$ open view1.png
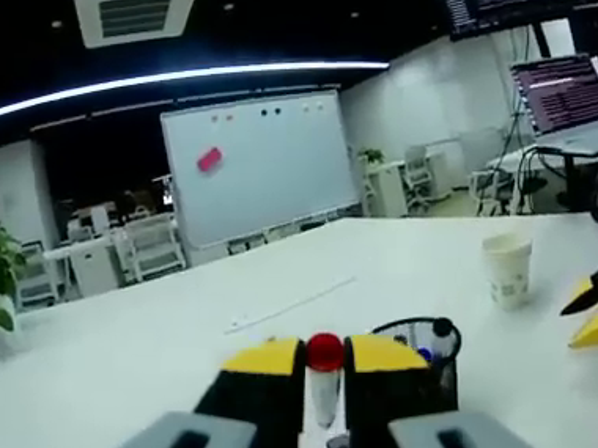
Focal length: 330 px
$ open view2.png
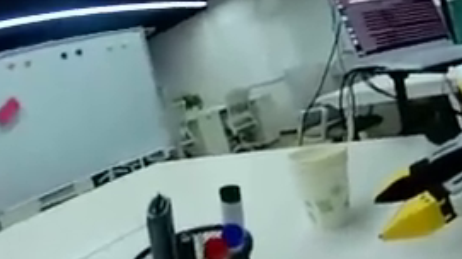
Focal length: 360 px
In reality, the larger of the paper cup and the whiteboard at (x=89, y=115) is the whiteboard.
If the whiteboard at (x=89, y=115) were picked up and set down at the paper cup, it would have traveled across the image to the right.
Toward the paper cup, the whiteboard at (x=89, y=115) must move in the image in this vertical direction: down.
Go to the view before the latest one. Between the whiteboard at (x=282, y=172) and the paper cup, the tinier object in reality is the paper cup.
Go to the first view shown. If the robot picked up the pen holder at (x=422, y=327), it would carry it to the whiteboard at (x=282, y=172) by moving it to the left in the frame.
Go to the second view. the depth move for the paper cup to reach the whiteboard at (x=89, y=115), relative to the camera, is farther
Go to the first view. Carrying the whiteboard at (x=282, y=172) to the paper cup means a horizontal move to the right in the frame.
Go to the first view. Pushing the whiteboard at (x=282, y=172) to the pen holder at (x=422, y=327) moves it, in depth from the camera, closer
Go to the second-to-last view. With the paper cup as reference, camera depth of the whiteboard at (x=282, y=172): farther.
